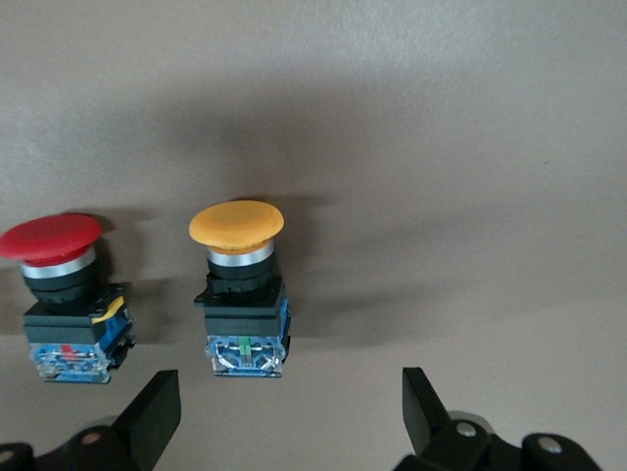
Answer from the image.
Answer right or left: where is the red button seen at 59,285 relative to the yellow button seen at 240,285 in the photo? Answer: left
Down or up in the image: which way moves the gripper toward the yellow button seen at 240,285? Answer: up
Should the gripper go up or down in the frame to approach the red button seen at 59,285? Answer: up
